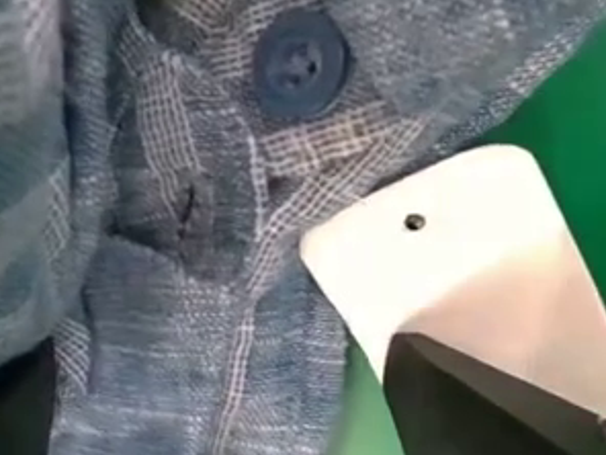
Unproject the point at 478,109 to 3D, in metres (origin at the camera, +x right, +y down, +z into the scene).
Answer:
(0.023, -0.016, 0.095)

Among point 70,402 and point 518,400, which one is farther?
point 70,402

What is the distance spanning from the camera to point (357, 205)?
10.1 cm

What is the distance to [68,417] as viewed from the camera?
0.109 meters

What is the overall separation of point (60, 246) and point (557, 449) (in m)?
0.063

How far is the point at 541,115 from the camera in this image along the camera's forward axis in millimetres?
100

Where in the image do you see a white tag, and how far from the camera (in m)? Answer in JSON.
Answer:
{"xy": [475, 281], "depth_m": 0.103}

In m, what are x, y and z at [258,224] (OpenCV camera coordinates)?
(-0.007, 0.000, 0.100)

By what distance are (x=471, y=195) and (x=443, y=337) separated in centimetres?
2.2

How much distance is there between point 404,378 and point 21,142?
2.76 inches

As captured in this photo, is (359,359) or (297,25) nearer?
(297,25)

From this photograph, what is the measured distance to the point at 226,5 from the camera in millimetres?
90

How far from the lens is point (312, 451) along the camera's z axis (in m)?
0.115

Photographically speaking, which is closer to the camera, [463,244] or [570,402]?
[570,402]

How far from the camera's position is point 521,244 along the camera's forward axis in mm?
101

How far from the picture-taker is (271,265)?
10.2 centimetres

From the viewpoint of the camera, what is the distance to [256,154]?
96 mm
